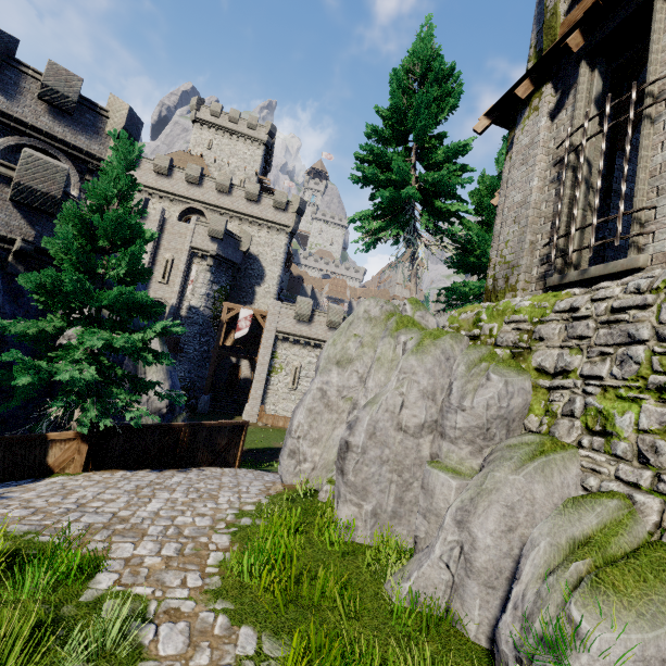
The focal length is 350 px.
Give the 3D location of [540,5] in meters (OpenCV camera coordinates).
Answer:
(5.78, -9.11, 9.63)

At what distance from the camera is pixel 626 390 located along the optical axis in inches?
181

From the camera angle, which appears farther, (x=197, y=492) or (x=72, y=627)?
(x=197, y=492)

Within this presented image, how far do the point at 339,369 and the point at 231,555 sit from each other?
634cm

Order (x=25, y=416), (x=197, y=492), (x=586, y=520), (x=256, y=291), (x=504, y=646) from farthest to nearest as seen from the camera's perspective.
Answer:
(x=256, y=291), (x=25, y=416), (x=197, y=492), (x=586, y=520), (x=504, y=646)

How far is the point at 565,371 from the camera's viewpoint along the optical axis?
220 inches

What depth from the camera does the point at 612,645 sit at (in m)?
2.76

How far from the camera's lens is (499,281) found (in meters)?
8.27

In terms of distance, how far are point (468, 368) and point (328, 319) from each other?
83.3ft

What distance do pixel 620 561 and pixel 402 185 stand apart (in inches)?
520

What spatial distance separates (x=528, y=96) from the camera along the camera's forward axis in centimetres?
868

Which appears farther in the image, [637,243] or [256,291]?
[256,291]

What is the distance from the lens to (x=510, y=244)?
26.8 ft

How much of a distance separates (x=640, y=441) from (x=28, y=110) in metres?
24.2

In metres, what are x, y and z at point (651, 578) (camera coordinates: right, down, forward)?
(2.94, 2.26, 3.20)

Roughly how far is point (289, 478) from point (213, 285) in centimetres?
2702

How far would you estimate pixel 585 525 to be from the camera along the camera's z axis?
3786mm

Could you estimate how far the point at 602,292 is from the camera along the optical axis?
5.50 metres

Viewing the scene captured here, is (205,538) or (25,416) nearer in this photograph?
(205,538)

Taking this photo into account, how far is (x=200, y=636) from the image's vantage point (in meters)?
3.61

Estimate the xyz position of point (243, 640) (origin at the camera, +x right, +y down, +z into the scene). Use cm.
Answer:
(-93, 322, 365)

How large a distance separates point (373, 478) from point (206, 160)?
5316 cm

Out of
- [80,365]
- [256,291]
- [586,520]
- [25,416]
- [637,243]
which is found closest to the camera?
[586,520]
